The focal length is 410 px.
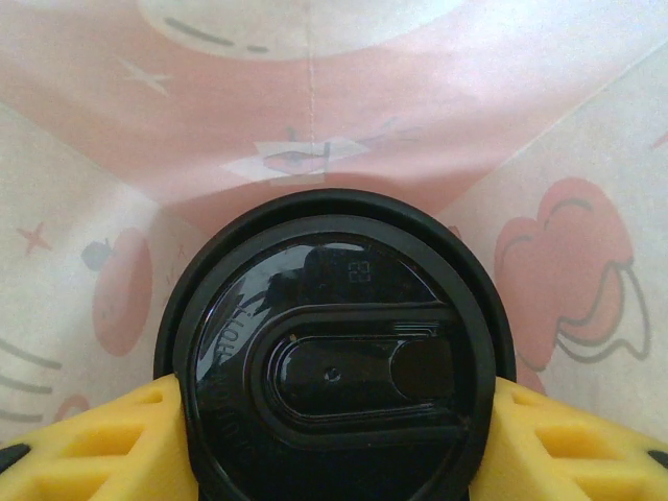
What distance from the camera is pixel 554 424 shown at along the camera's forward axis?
7.1 cm

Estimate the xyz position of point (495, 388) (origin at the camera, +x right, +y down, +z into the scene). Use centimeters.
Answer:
(3.3, 2.7, 8.1)

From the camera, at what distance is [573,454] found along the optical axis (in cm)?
7.0

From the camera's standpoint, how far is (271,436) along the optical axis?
8.2 centimetres

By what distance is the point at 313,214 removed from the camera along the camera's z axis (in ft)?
0.32

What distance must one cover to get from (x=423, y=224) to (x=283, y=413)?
0.164 ft

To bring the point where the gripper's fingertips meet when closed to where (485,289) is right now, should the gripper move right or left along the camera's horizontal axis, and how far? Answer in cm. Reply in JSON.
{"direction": "right", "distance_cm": 3.4}

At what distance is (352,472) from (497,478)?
27 mm

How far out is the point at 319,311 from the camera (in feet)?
0.28

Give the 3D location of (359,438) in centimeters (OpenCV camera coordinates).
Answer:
(0.6, 3.6, 7.8)

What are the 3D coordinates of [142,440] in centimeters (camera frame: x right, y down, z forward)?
(-3.0, 3.1, 6.6)

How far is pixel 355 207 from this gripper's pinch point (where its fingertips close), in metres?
0.04

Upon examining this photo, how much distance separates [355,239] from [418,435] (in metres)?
0.04

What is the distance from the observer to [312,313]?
8.4 centimetres

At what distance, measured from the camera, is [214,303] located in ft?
0.29

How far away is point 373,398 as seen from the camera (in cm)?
8.2

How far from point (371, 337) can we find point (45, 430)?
0.06 metres

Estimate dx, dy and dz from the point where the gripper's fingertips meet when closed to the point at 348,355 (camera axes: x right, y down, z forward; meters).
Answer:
(0.003, -0.013, -0.009)

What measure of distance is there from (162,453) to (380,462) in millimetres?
42

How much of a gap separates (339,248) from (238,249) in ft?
0.07

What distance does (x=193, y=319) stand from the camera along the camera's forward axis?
8.7cm
